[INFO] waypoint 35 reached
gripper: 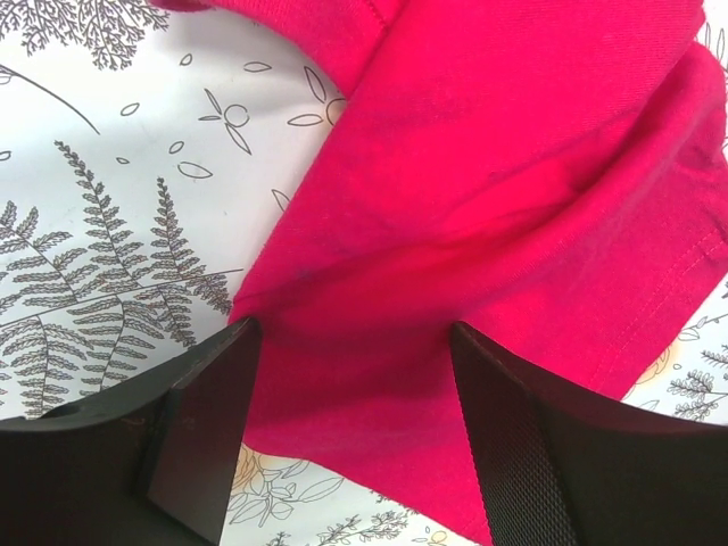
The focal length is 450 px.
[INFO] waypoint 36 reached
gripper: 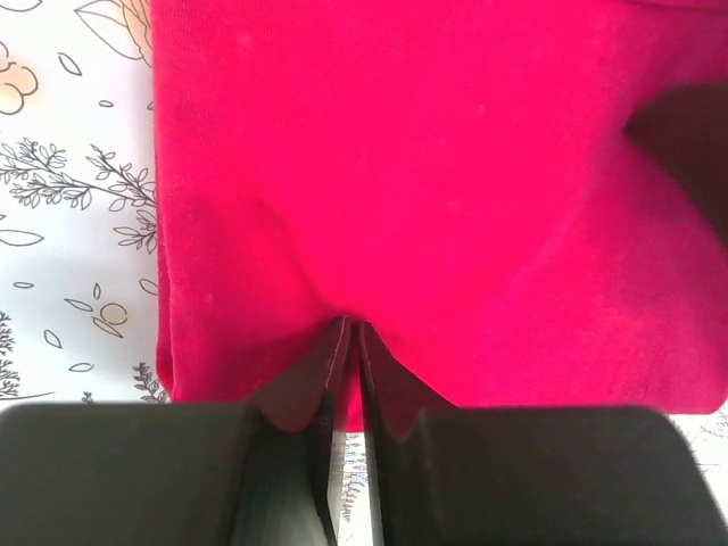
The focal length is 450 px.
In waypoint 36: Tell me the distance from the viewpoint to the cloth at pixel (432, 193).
134 mm.
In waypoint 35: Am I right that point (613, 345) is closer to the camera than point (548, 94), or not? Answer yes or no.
No.
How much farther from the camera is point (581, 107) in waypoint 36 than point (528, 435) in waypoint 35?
53 mm.
